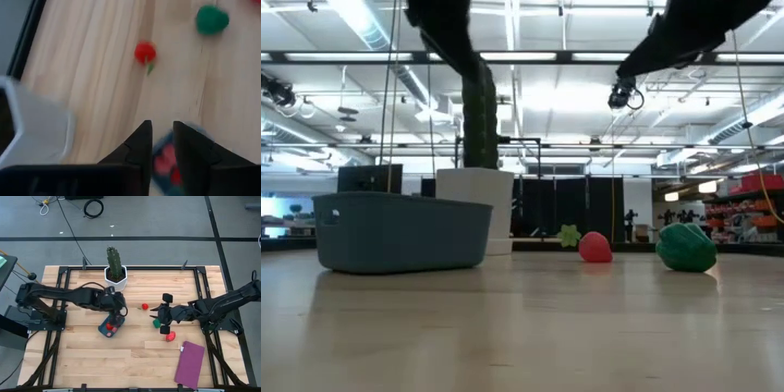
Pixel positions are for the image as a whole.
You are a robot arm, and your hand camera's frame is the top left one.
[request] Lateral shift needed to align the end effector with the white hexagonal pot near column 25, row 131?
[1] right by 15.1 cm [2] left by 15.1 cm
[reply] [2] left by 15.1 cm
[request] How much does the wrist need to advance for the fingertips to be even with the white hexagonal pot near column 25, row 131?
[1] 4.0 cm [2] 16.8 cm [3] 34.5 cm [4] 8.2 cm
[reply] [4] 8.2 cm
